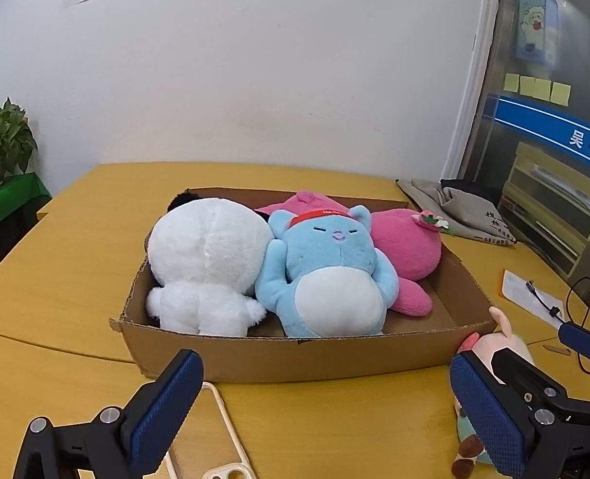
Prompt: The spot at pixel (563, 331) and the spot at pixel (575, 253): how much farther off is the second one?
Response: About 422 mm.

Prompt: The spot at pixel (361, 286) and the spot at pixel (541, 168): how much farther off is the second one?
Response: About 397 mm.

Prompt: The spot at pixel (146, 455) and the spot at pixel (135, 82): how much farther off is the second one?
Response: About 742 mm.

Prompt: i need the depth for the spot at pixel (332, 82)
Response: About 885 mm.

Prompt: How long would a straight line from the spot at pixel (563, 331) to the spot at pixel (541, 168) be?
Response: About 869 mm.

